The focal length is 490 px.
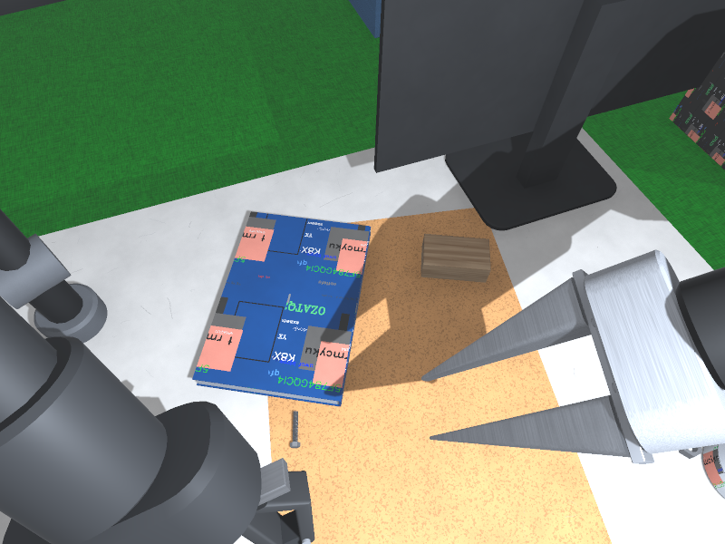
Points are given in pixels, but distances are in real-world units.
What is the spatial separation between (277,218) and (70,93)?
1.823 metres

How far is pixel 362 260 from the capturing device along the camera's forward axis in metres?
0.636

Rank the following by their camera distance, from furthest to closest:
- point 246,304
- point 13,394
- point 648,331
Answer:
point 246,304
point 648,331
point 13,394

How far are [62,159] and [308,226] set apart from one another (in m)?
1.561

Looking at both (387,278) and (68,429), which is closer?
(68,429)

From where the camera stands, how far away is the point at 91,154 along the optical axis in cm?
180.5

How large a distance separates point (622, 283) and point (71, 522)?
0.857 ft

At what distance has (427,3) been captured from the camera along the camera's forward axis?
0.453 meters

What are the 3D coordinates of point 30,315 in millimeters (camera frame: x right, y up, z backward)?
(-414, -55, -608)

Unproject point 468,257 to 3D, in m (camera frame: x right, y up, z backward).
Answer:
(0.135, 0.018, -0.626)

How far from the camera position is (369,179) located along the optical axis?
2.430ft

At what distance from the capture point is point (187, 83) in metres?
2.035

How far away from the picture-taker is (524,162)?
2.305 feet

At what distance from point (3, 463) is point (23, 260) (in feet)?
1.311

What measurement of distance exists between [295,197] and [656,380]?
572mm

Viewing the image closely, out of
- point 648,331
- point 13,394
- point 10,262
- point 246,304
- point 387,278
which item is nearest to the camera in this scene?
point 13,394

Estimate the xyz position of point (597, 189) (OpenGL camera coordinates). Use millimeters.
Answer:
(348, 123, -723)

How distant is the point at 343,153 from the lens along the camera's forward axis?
1824 mm

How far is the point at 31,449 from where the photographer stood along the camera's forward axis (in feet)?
0.532

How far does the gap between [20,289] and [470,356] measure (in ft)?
1.474

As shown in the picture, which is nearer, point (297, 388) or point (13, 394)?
point (13, 394)

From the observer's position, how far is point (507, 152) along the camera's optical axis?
762 millimetres
